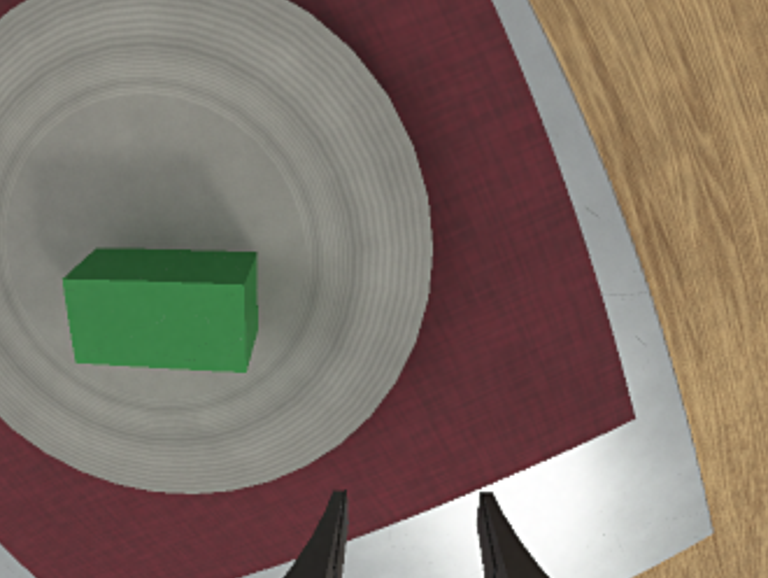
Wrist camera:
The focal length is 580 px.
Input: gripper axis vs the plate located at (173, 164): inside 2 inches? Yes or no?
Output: no
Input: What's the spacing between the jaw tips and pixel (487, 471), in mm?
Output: 187 millimetres
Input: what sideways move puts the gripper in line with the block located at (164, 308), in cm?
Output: 9.7 centimetres left
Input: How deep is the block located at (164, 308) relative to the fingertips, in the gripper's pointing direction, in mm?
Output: 84 millimetres
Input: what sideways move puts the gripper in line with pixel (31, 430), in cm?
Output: 20.5 centimetres left
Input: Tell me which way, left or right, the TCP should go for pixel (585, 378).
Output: right
